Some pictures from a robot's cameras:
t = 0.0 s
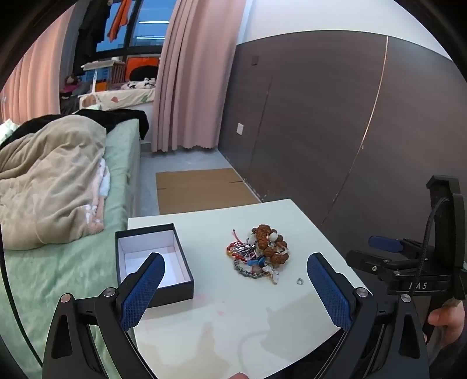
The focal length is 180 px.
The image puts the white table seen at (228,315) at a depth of 0.235 meters.
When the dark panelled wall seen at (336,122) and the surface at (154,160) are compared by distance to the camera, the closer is the dark panelled wall seen at (336,122).
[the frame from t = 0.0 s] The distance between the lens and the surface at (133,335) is 0.178 meters.
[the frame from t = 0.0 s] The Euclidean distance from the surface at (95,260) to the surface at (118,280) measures 0.120 meters.
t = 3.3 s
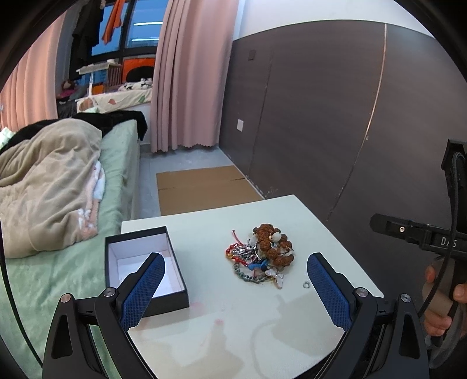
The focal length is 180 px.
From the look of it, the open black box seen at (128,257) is 0.259 meters from the camera.
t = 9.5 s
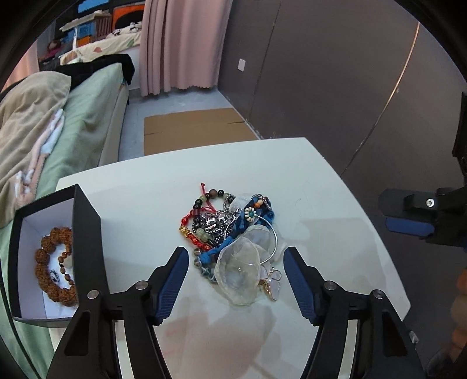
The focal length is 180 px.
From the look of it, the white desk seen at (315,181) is 0.248 meters from the camera.
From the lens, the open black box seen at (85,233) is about 0.110 meters away.
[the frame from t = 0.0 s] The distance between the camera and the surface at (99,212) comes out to 0.333 meters.
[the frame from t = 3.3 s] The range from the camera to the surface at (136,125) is 1.009 meters.
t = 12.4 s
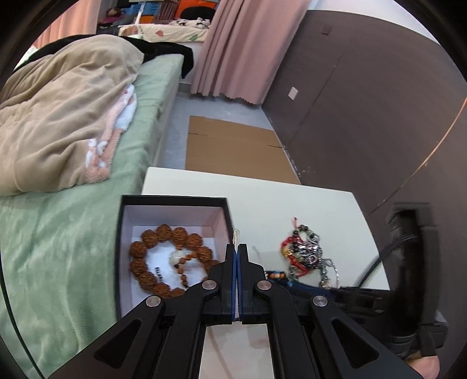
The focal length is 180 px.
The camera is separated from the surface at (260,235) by 0.237 meters.
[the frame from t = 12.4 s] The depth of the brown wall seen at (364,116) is 0.600 meters.
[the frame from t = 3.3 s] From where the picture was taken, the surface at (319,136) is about 0.730 meters away.
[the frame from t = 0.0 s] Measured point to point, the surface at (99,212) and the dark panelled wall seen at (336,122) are 0.913 meters apart.
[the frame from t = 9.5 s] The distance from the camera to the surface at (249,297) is 0.146 meters.
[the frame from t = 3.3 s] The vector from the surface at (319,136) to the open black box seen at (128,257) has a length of 0.844 meters.
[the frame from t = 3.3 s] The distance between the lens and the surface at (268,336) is 0.198 meters.
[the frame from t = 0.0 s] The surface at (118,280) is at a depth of 0.188 meters.
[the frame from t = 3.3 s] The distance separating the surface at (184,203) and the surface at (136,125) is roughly 0.647 meters.
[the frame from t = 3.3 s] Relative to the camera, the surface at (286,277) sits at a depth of 0.284 meters.
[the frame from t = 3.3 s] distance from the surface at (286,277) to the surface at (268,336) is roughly 0.113 meters
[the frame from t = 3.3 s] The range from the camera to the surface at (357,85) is 0.470 meters.
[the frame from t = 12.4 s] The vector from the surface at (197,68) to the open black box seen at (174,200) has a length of 1.445 meters.
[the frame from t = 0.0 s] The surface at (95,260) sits 0.247 meters from the camera.
